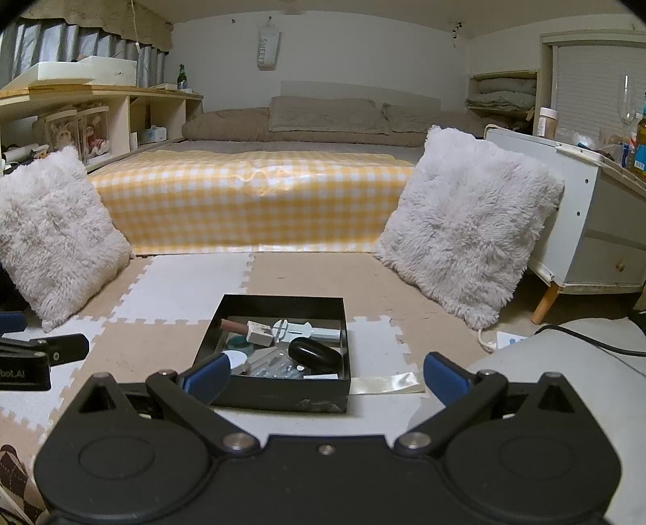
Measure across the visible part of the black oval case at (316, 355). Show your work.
Actual span ≈ 4.0 cm
Edge pixels: (310, 369), (322, 344)
Span in pixels = sqrt((322 - 310)^2 + (369 - 344)^2) = 28 px
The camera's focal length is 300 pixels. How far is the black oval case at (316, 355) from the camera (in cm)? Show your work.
Depth = focal length * actual span / span in pixels = 300 * 4.0 / 28 = 42.9 cm
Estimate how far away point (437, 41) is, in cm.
158.6
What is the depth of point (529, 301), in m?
0.624
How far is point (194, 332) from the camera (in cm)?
48.5
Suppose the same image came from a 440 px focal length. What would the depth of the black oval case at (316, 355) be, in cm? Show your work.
Depth = focal length * actual span / span in pixels = 440 * 4.0 / 28 = 62.9 cm
